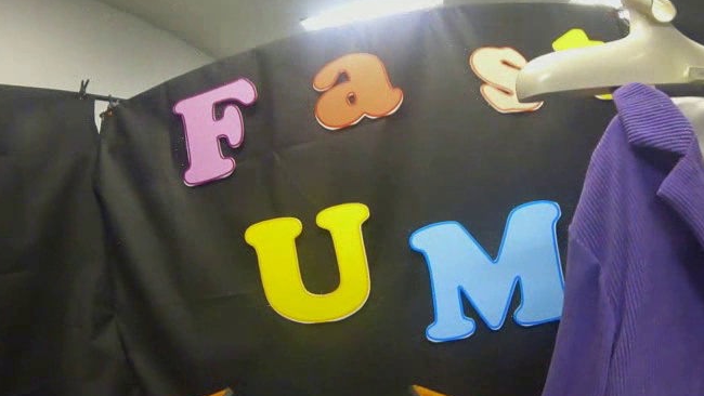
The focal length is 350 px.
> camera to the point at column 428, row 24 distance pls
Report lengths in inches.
roughly 32.6 in
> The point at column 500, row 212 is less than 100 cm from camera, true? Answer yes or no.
yes
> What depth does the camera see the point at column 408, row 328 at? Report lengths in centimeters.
roughly 68.3 cm
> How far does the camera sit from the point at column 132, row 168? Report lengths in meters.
roughly 0.846 m
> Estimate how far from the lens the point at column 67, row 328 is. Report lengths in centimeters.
roughly 62.8 cm
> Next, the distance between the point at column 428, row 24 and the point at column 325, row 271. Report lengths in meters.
roughly 0.769 m
